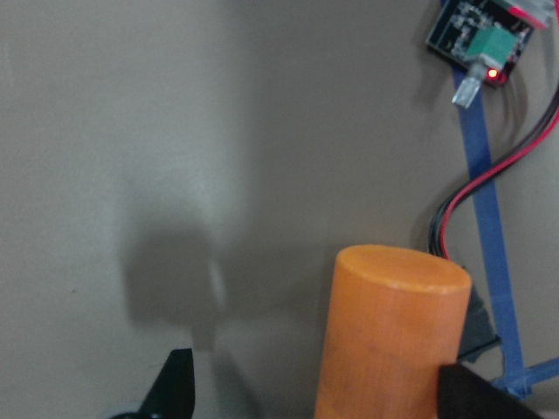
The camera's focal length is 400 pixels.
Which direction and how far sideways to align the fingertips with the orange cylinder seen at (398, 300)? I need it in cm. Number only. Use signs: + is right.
+2.3
